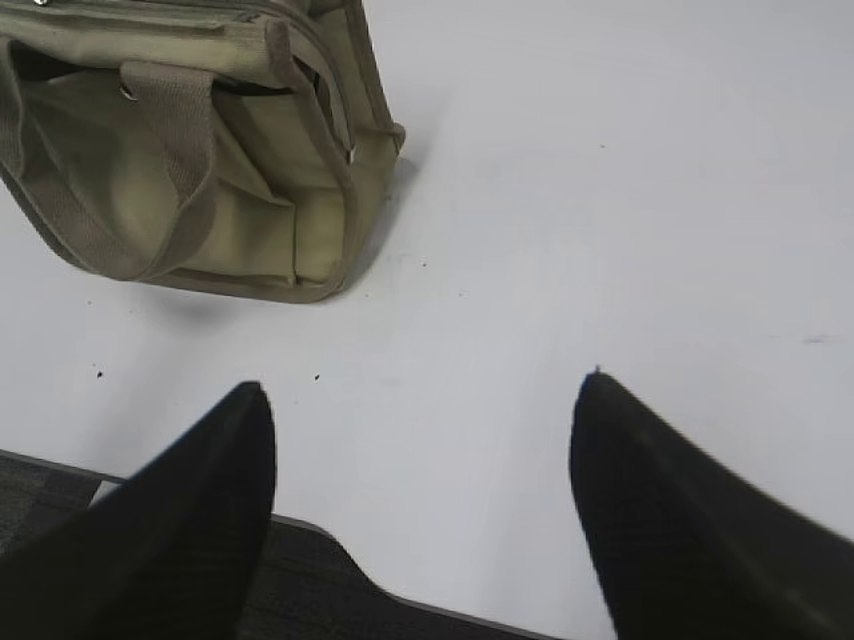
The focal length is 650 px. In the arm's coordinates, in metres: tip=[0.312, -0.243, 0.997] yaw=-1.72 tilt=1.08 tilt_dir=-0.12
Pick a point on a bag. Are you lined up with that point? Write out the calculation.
Bag: pixel (206, 146)
Going straight down, the gripper lands: below the image
Error right in the image ≈ -0.110 m
Error up in the image ≈ 0.206 m
Image right, in the arm's axes = (cos(yaw), sin(yaw)) = (cos(-1.72), sin(-1.72)) = (-0.149, -0.989)
Image up, in the arm's axes = (-sin(yaw), cos(yaw)) = (0.989, -0.149)
Move = error right × image right + error up × image up = -0.110 × (-0.149, -0.989) + 0.206 × (0.989, -0.149) = (0.220, 0.078) m
New position = tip + move = (0.312, -0.243) + (0.220, 0.078) = (0.532, -0.165) m
Length of the move = √(0.220² + 0.078²) = 0.233 m
Lined up (within 0.02 m)? 0.233 ≥ 0.02, so no
